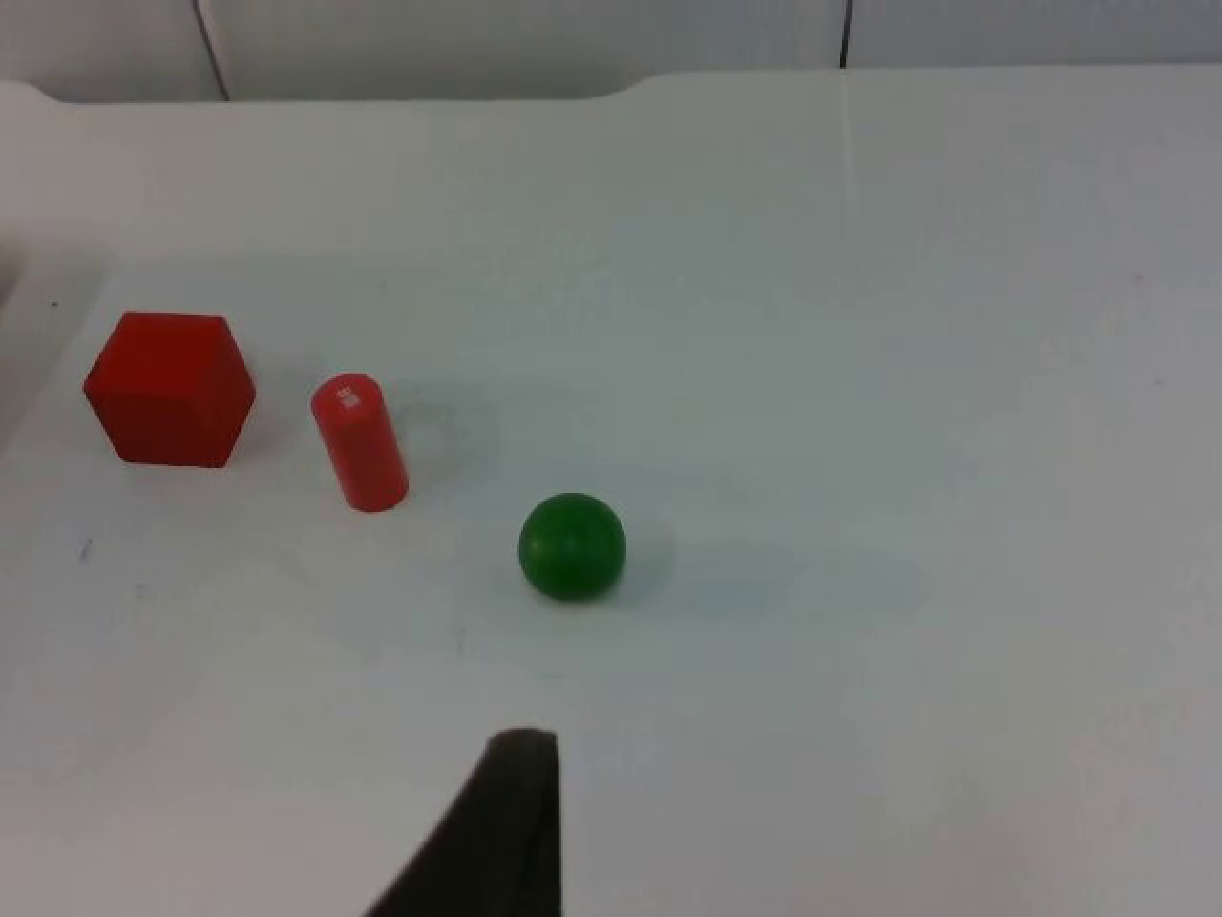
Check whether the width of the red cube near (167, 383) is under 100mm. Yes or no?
yes
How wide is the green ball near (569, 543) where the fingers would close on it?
roughly 43mm
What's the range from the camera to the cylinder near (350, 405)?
roughly 472mm
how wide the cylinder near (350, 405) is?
roughly 27mm
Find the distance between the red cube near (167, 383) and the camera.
roughly 501mm
